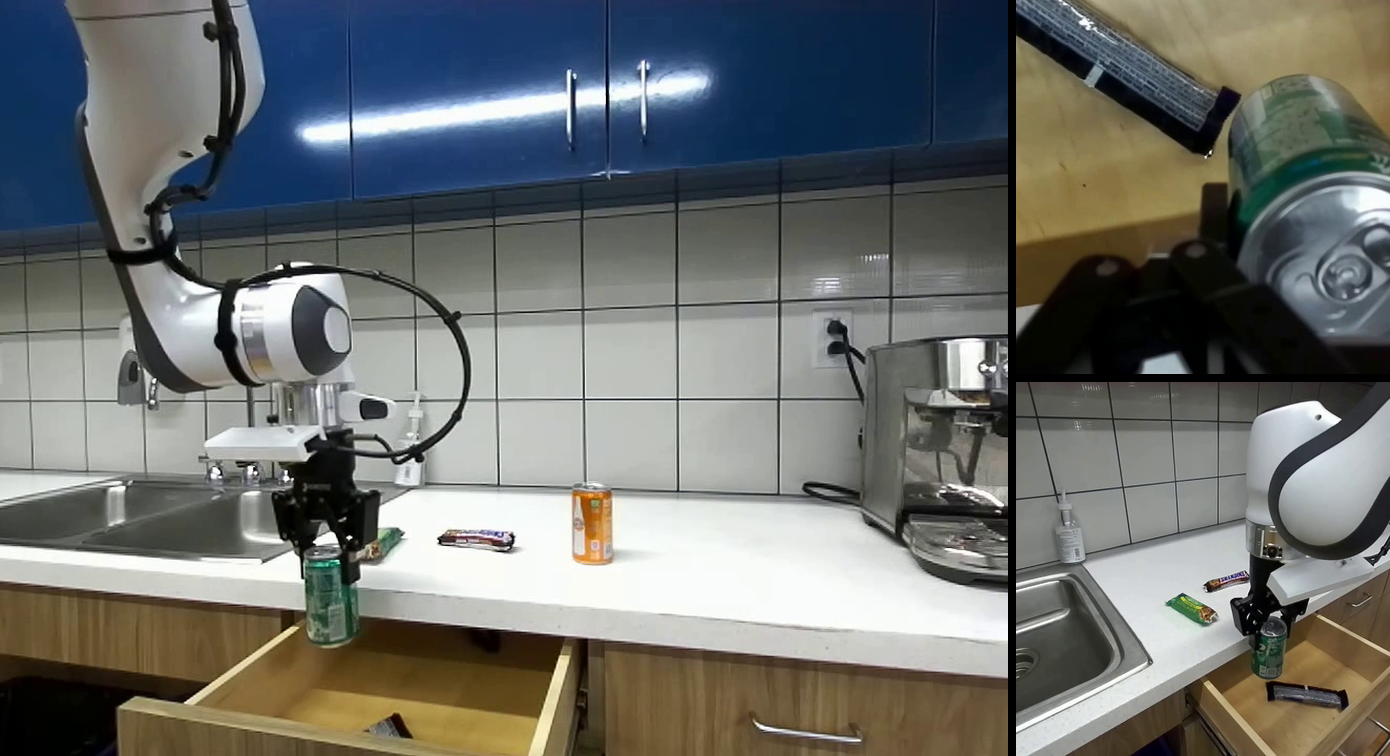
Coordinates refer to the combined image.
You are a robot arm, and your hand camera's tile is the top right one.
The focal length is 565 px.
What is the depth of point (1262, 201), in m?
0.139
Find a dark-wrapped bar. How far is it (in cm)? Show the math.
Position in the image: (1106, 57)
Edge pixels: (1084, 82), (1120, 25)
Span in the image = √((1120 − 1084)² + (82 − 25)²) = 67 px
Real span ≈ 3.8 cm
Distance = focal length × real span ÷ span in the image = 565 × 3.8 ÷ 67 = 32.0 cm
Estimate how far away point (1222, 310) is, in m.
0.096
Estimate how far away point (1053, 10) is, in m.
0.307
